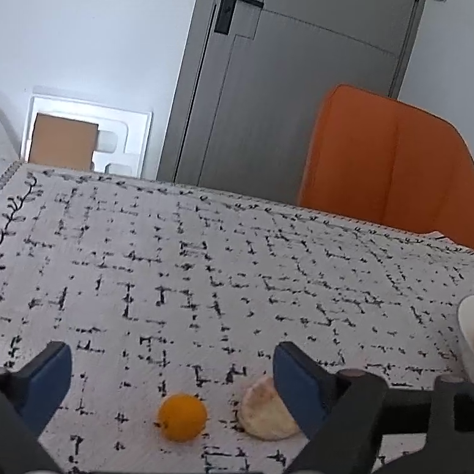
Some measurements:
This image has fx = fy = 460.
Can you estimate how wide the orange at (180, 411) actually is? Report lengths in inches.
1.0
depth from camera for the orange at (180, 411)
Report lengths in inches.
8.6
